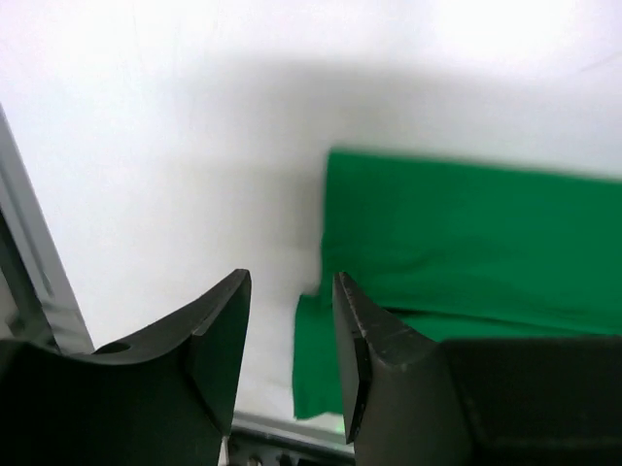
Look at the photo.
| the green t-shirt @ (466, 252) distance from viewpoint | 20.2 centimeters |
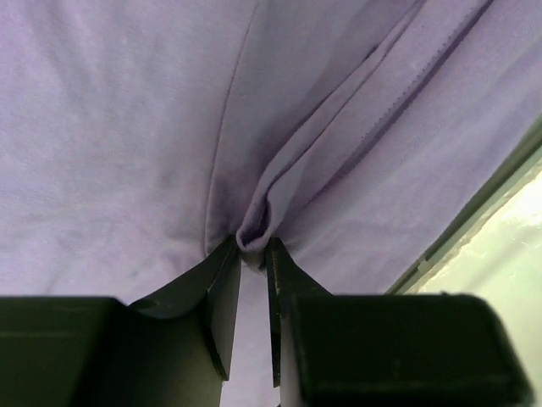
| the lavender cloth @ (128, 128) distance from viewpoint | 11.9 centimeters |
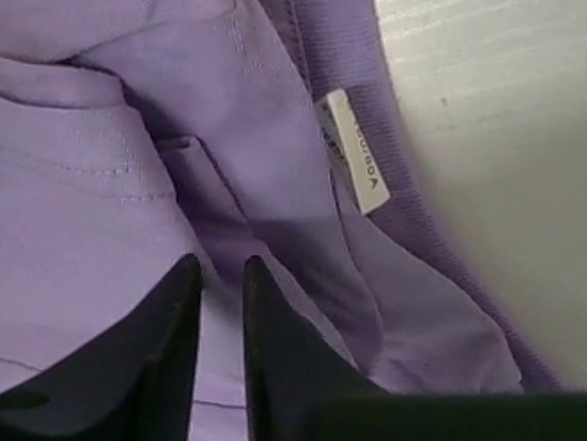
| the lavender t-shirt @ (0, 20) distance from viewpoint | 14.4 centimeters |
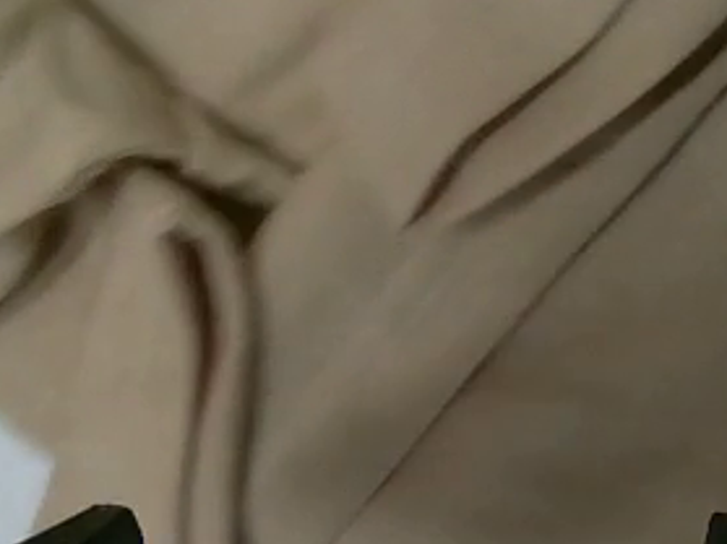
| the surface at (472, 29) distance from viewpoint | 16.4 centimeters |
